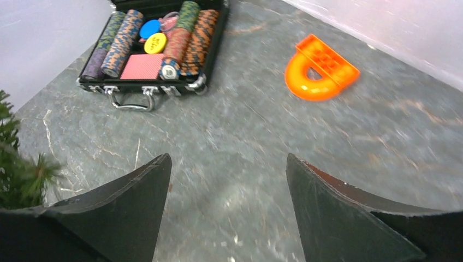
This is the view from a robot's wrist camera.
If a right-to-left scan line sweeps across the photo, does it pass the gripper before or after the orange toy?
after

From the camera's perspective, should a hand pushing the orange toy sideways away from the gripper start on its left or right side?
left

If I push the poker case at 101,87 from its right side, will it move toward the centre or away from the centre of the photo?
away from the centre

